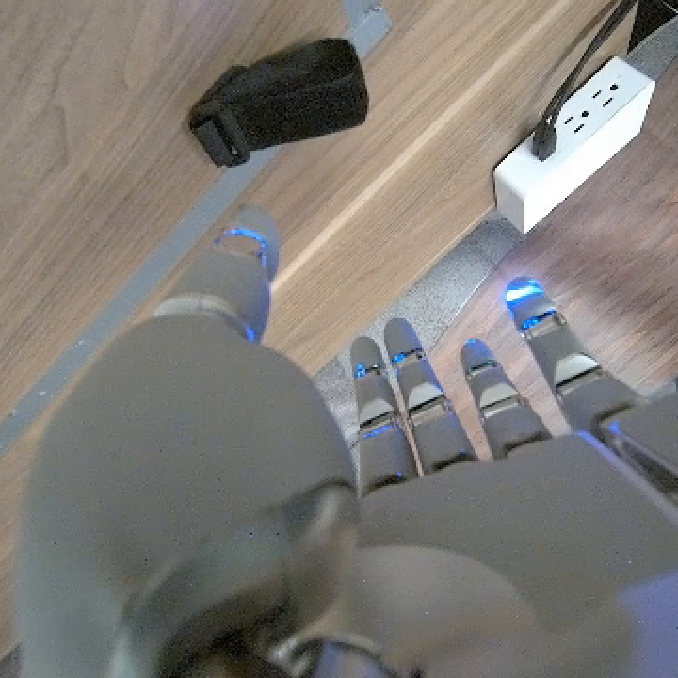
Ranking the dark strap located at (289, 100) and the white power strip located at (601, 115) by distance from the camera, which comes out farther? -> white power strip
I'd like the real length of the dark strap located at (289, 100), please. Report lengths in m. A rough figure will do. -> 0.09
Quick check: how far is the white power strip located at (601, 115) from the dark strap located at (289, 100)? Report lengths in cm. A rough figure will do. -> 32
